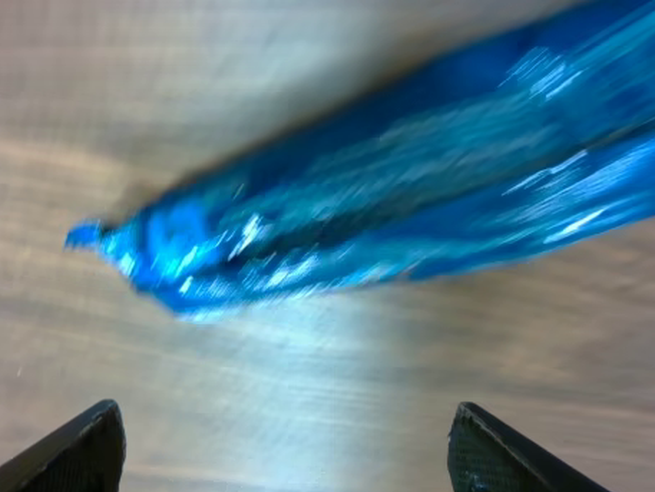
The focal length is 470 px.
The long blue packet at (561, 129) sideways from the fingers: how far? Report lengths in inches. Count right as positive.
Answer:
3
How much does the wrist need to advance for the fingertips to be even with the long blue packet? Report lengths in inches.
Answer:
3
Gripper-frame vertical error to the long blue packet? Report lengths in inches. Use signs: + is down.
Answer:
-2
